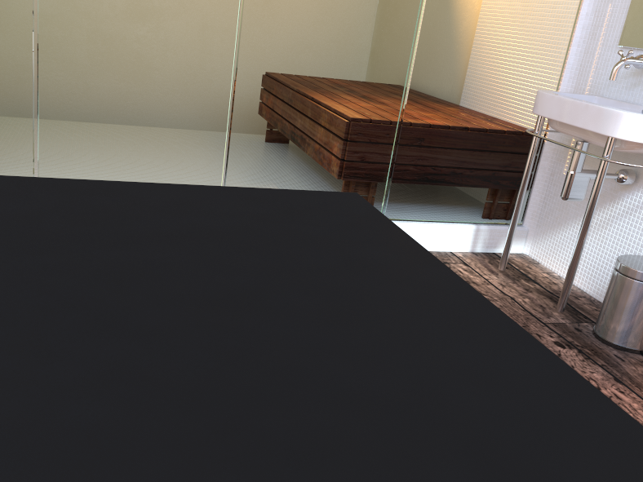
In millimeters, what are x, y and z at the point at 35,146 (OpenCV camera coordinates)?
(-1431, -473, 3623)

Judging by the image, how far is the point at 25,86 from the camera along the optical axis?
8.19 feet

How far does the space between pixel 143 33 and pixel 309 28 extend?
0.60m

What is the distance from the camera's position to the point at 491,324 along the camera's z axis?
1.41 ft

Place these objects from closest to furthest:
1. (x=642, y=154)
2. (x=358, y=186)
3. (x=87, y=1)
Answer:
1. (x=87, y=1)
2. (x=642, y=154)
3. (x=358, y=186)

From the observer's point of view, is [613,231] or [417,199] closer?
[613,231]

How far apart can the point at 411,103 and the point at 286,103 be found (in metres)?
0.51

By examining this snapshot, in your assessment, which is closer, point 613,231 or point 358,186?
point 613,231

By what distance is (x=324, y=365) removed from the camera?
35 centimetres

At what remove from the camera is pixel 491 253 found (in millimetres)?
3249

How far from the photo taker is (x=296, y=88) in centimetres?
276

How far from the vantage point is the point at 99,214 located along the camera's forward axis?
54 centimetres

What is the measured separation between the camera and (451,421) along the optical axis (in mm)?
318

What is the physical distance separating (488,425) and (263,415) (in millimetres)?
99

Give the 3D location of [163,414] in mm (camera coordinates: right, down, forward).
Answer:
(-65, 71, 296)

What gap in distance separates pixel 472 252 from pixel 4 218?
9.41ft

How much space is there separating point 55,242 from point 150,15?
7.37 ft

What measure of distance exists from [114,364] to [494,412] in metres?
0.17

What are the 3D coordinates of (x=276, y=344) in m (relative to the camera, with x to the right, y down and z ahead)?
(-0.02, 0.05, 0.37)

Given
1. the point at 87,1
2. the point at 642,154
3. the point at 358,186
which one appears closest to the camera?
the point at 87,1

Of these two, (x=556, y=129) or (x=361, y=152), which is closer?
(x=556, y=129)

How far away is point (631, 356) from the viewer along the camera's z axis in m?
2.34

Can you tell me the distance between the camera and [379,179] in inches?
118
